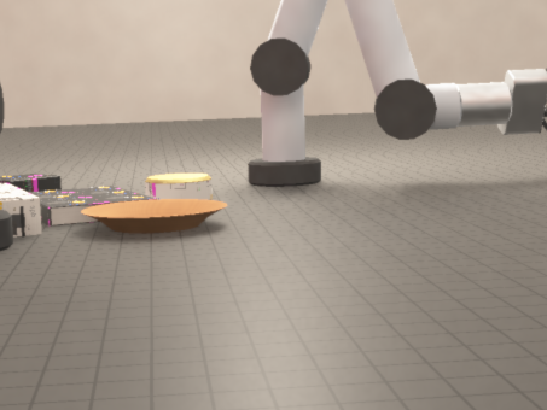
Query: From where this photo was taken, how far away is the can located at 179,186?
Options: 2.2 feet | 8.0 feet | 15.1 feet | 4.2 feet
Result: 4.2 feet
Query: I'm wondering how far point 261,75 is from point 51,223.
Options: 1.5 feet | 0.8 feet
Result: 1.5 feet
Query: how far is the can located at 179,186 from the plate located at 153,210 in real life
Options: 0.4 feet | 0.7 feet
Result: 0.4 feet
